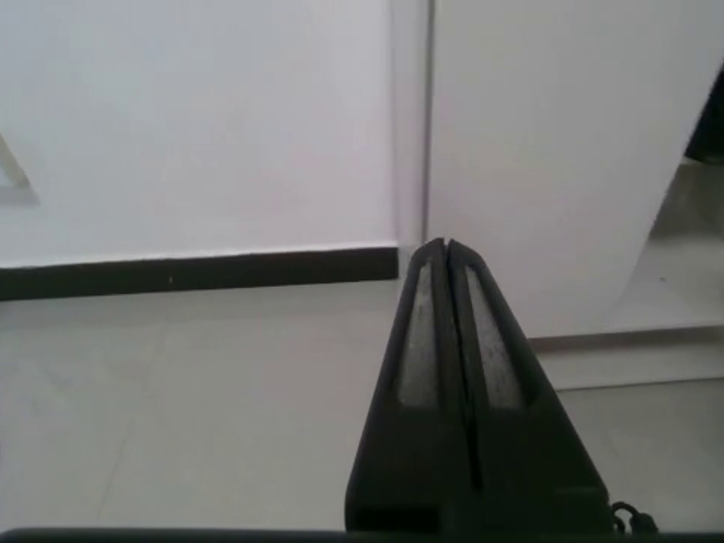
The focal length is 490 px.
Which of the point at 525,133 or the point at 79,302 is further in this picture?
the point at 79,302

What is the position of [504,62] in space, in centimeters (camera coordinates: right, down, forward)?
(12.4, -18.3, 41.8)

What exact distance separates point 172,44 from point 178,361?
488 mm

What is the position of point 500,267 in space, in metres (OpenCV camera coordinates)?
(0.164, -0.004, 0.570)

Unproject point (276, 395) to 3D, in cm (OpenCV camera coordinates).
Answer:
(-13.5, 19.8, 78.9)

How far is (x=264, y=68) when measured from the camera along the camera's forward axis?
70.7cm

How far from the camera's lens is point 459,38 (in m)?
0.404

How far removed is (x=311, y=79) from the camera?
2.346 ft

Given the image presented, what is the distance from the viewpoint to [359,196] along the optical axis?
83.7 cm

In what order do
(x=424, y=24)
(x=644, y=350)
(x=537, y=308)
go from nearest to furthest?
1. (x=424, y=24)
2. (x=537, y=308)
3. (x=644, y=350)

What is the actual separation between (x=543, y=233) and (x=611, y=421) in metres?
0.381

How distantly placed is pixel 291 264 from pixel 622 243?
1.851ft

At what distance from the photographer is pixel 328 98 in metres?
0.732

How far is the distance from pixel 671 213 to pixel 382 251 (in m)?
0.522

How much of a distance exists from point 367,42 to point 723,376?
781 mm

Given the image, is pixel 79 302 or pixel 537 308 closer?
pixel 537 308

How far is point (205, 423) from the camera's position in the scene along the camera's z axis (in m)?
0.764

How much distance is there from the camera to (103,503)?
0.691m

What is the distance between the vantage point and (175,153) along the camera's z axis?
2.569 feet

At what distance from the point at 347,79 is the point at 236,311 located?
452 mm

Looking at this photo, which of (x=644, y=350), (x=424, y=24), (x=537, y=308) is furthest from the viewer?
(x=644, y=350)

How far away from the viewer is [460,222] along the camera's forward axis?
0.527 meters

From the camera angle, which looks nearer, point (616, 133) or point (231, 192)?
point (616, 133)
